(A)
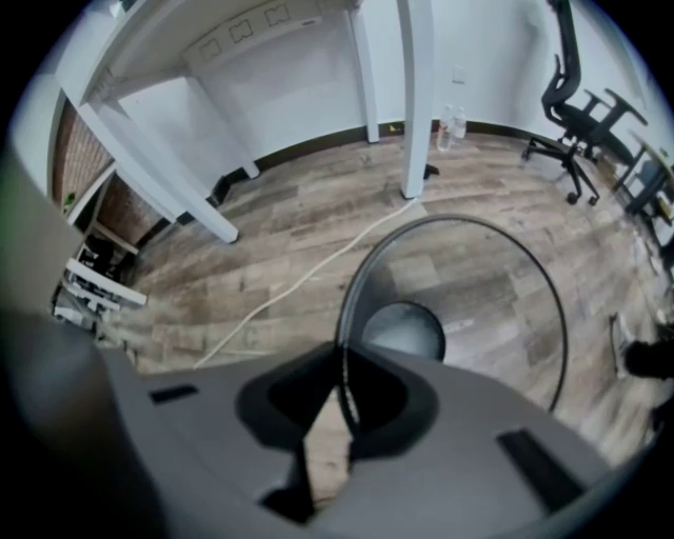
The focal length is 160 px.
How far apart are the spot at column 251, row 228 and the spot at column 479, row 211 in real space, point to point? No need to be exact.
891 millimetres.
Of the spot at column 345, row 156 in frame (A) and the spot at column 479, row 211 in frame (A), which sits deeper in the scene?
The spot at column 345, row 156 in frame (A).
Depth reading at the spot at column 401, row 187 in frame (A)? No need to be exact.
545 millimetres.
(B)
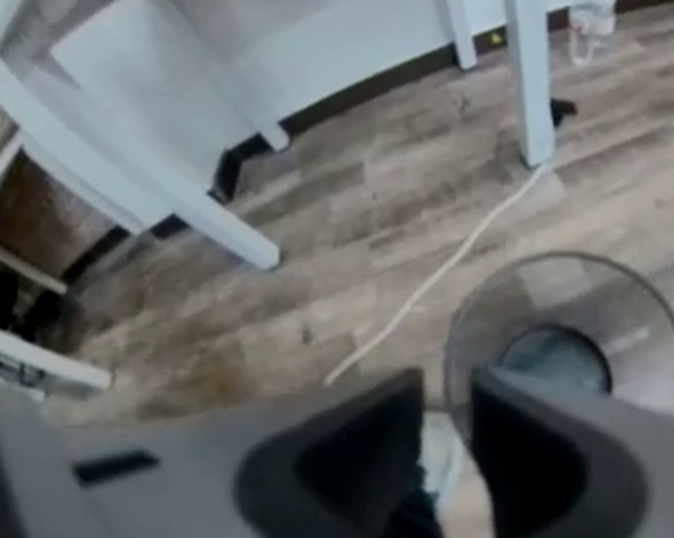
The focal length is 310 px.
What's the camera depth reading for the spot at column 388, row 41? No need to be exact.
821 millimetres.
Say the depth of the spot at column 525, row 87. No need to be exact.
401 millimetres.
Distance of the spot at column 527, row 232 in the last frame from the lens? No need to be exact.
531 millimetres.
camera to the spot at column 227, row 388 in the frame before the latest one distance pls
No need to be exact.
43 millimetres.
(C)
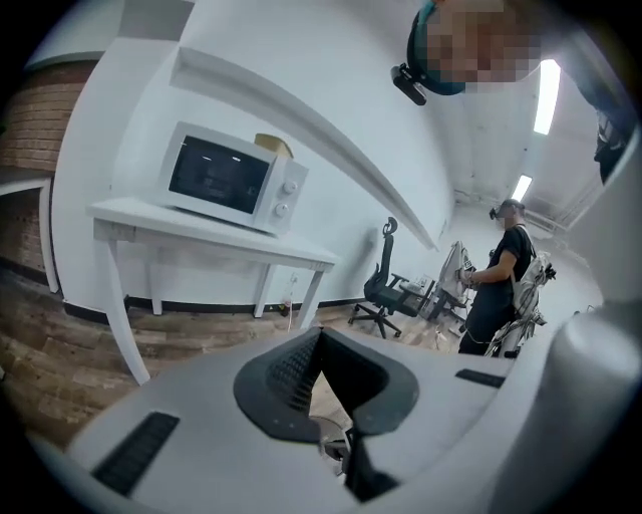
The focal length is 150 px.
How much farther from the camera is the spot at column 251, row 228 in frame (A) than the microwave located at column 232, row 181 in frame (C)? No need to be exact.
239 millimetres.
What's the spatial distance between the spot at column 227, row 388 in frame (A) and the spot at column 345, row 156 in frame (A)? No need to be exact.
918 millimetres.
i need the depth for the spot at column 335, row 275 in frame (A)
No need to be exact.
441 millimetres.
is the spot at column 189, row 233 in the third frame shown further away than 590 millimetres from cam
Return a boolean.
False
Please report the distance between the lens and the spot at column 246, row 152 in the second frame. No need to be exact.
1202 millimetres.
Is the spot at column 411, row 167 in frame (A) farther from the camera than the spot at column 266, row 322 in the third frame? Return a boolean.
False
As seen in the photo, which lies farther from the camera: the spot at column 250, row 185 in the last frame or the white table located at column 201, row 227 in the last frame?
The spot at column 250, row 185 in the last frame.
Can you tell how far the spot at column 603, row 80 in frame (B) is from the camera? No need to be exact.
532 millimetres.
